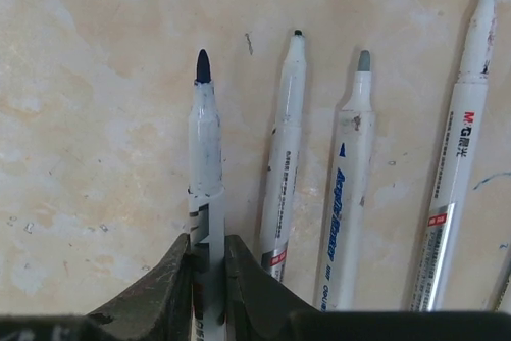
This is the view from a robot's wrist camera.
Under 2 cm from my fingertips to the blue pen at (x=204, y=134)?

No

